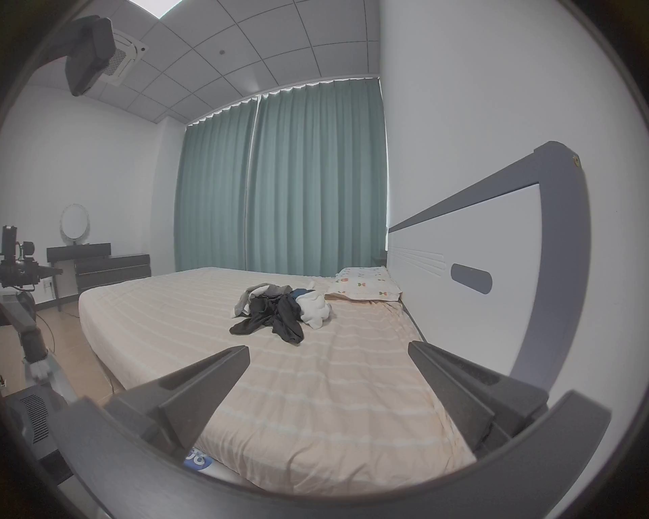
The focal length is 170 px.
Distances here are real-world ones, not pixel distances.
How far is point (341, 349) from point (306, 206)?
67.50 inches

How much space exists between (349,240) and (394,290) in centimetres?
105.9

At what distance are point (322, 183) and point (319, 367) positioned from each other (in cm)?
186.1

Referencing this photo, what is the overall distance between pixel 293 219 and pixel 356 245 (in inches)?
30.58

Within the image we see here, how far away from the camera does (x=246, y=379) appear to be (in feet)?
1.15

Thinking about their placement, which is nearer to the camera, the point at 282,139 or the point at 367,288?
the point at 367,288

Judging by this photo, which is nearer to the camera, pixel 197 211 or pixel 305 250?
pixel 305 250

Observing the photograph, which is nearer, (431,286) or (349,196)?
(431,286)

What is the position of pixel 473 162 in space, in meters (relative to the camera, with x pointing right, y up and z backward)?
(0.306, 0.199, -0.261)

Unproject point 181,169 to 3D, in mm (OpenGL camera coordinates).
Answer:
(-2488, 1581, -2323)

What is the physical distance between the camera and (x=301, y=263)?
2042 millimetres

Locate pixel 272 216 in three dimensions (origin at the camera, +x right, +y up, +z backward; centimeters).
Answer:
(-62.4, 52.0, -205.5)

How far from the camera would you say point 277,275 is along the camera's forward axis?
1694 millimetres

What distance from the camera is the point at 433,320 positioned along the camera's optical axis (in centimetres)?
45.5

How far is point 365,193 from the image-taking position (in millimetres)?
1811

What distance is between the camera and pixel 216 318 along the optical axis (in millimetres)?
665

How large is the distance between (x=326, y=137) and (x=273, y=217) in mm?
1161

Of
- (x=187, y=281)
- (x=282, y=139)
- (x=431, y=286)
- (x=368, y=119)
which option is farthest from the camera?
(x=282, y=139)

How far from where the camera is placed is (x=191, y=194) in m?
2.31

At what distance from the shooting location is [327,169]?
1.86 m

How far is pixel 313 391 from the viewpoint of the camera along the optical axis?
33.5cm

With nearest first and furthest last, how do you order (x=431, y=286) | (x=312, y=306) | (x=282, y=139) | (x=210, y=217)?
1. (x=431, y=286)
2. (x=312, y=306)
3. (x=282, y=139)
4. (x=210, y=217)

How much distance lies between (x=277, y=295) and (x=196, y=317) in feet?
1.26
